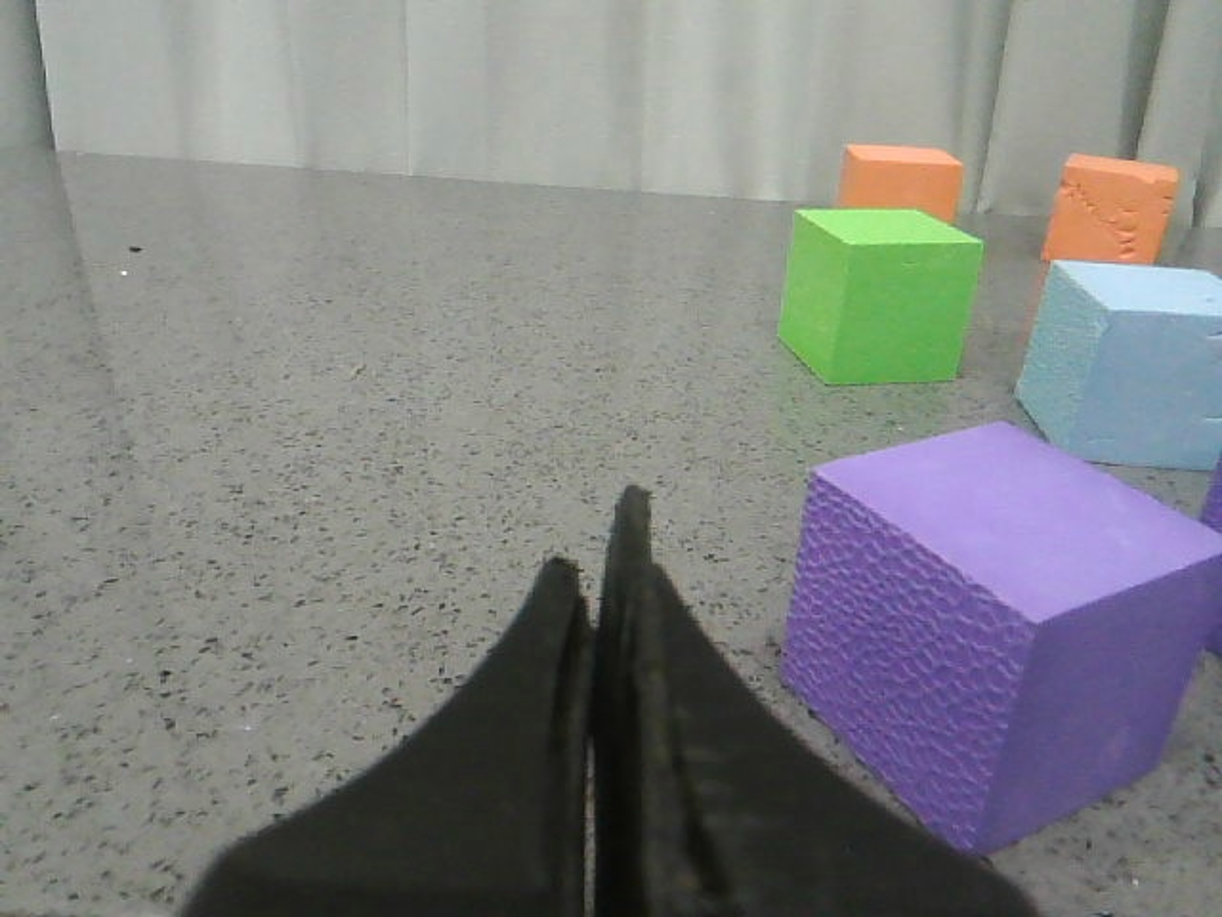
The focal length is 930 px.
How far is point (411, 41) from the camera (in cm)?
70.4
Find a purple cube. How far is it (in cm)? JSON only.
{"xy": [1003, 612], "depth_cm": 16.4}
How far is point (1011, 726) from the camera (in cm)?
16.9
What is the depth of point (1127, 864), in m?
0.18
